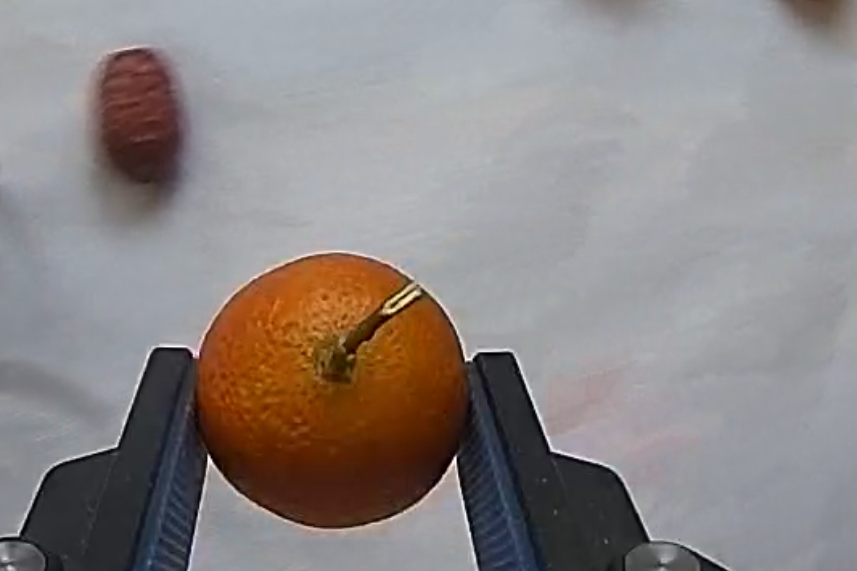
What would you say the width of the orange at (325, 372) is? Round it.
0.03 m

What depth would a depth sensor at the camera report for the orange at (325, 372)? Round it.
0.10 m

